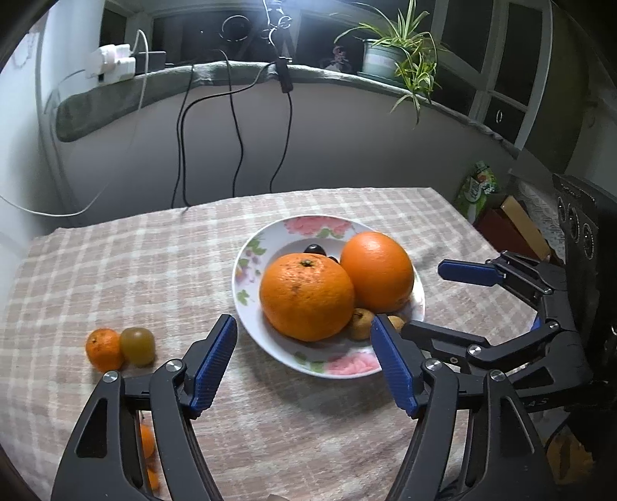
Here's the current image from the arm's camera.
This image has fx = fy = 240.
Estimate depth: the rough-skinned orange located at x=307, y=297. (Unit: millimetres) Approximately 154 millimetres.
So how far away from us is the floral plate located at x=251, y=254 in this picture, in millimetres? Approximately 217 millimetres.
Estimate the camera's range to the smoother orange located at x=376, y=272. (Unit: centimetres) Approximately 18 centimetres.
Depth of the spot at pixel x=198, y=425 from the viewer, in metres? Approximately 0.13 metres.
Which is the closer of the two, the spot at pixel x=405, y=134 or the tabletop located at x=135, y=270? The tabletop located at x=135, y=270.
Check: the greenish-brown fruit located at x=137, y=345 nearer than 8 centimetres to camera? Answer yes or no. No.
